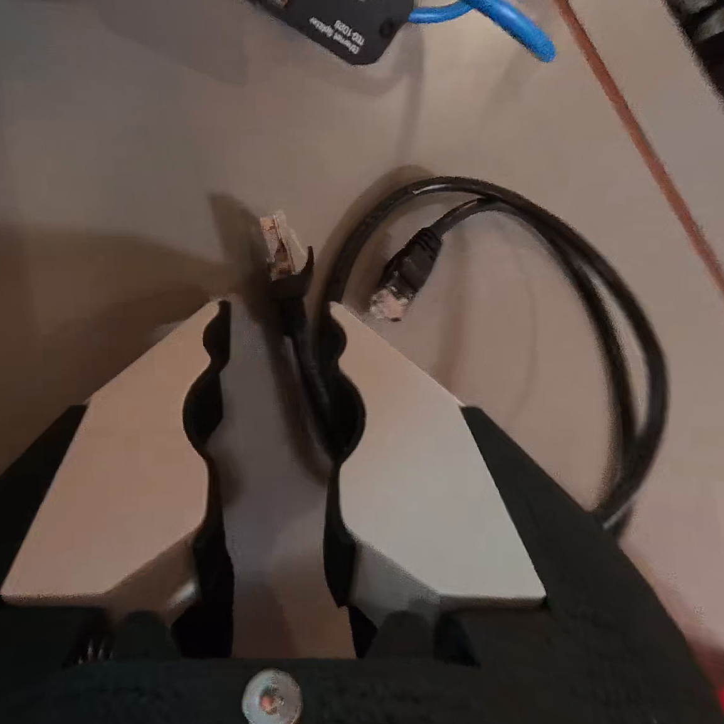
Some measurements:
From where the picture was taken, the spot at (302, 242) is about 18 cm away.
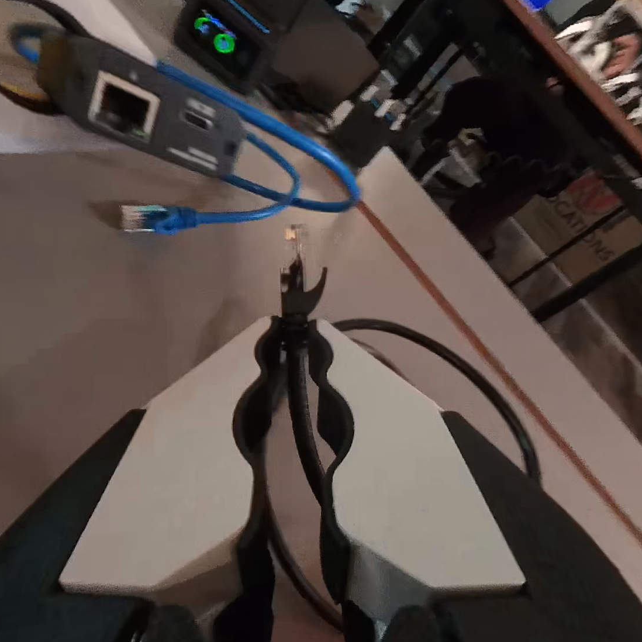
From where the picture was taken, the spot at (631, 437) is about 54 cm away.
